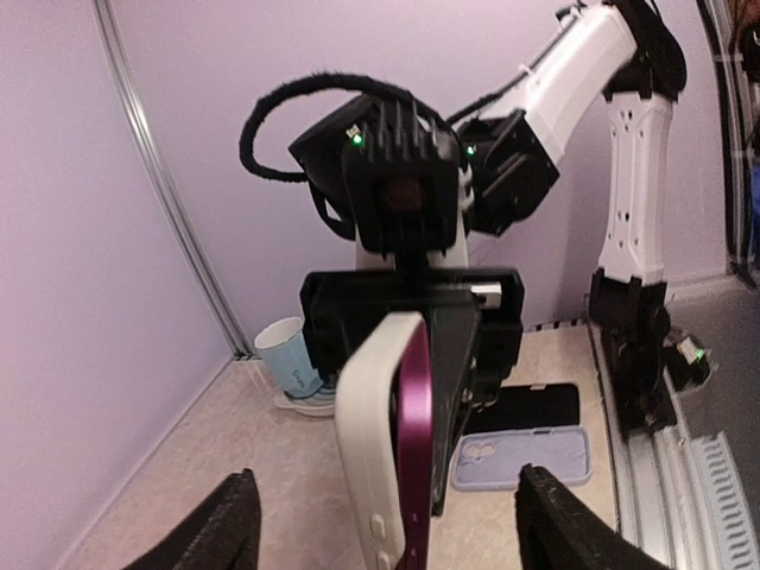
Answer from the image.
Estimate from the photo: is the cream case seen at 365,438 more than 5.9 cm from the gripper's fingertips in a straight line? No.
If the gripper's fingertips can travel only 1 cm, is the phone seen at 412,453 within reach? No.
